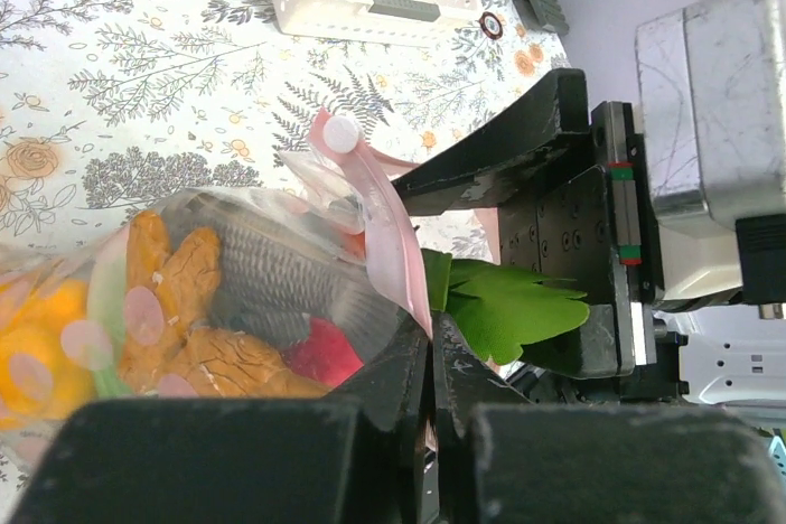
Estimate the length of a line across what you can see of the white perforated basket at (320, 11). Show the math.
Real span ≈ 20.8 cm
Opposite edges: (277, 16), (479, 16)
Span in pixels = 479 − 277 = 202 px
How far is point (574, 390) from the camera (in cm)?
59.7
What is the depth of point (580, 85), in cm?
14.1
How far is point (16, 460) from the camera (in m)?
0.29
